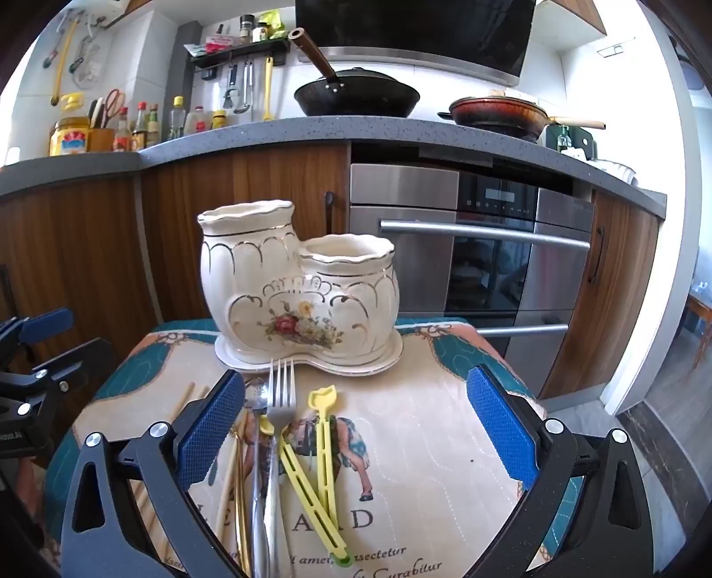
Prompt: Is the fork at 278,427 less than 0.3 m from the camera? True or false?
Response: true

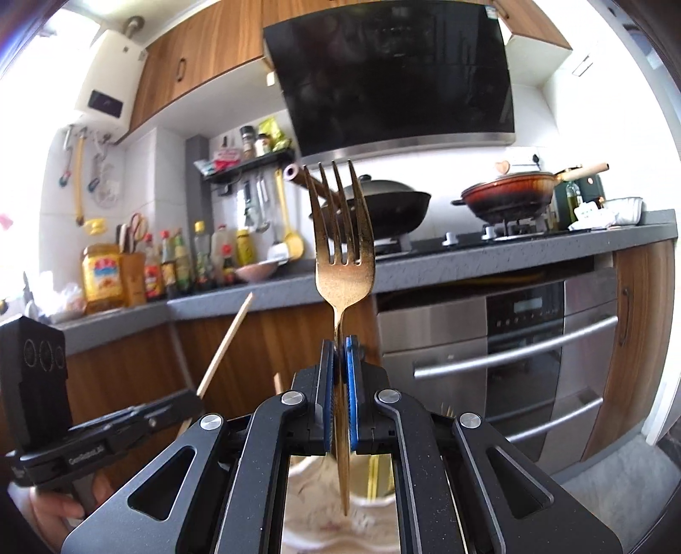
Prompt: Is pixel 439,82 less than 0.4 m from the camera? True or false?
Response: false

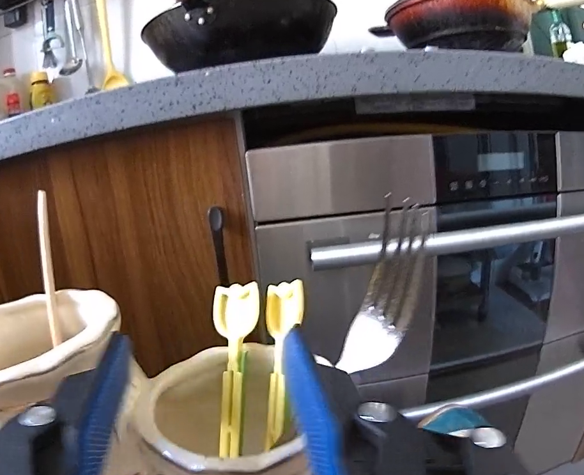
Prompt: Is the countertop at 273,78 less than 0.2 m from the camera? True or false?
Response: false

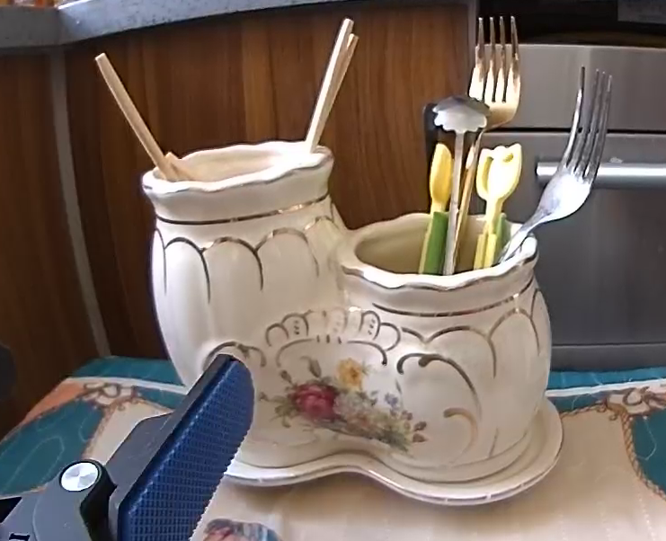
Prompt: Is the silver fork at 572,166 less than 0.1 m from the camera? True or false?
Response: false

